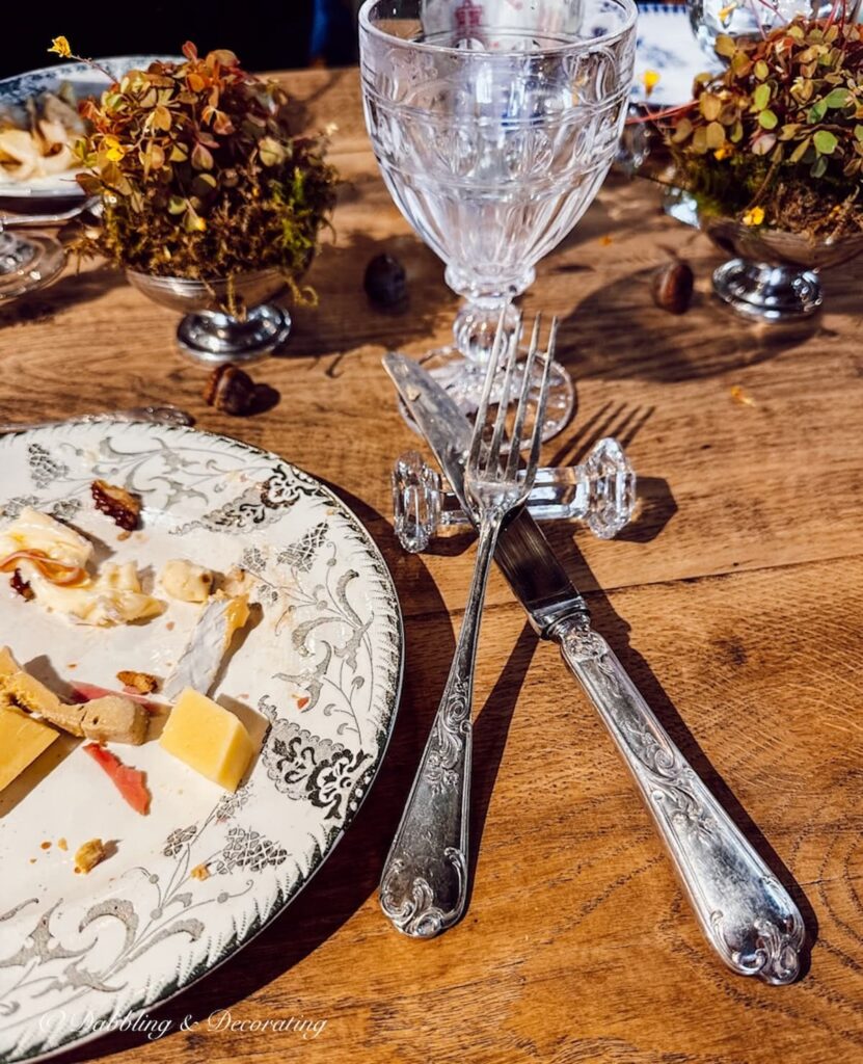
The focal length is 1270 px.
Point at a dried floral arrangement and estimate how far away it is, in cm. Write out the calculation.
Location: (201, 171)
Edges: (53, 50), (321, 227)
Size in pixels = √((321 − 53)² + (227 − 50)²) = 321 px
Real size ≈ 12.2 cm
Distance = focal length × real size / size in pixels = 1270 × 12.2 / 321 = 48.3 cm
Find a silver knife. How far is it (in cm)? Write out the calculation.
Location: (631, 724)
Edges: (389, 354), (772, 980)
Size in pixels = √((772 − 389)² + (980 − 354)²) = 734 px
Real size ≈ 21.3 cm
Distance = focal length × real size / size in pixels = 1270 × 21.3 / 734 = 36.9 cm
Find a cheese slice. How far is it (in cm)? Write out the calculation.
Location: (208, 645)
Edges: (174, 700), (238, 594)
Size in pixels = √((238 − 174)² + (700 − 594)²) = 124 px
Real size ≈ 4.0 cm
Distance = focal length × real size / size in pixels = 1270 × 4.0 / 124 = 41.0 cm
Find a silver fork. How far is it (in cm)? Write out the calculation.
Location: (449, 742)
Edges: (414, 937), (538, 316)
Size in pixels = √((538 − 414)² + (937 − 316)²) = 633 px
Real size ≈ 18.5 cm
Distance = focal length × real size / size in pixels = 1270 × 18.5 / 633 = 37.1 cm
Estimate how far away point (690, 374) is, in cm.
52.7
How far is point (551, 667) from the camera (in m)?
0.42
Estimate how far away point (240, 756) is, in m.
0.37
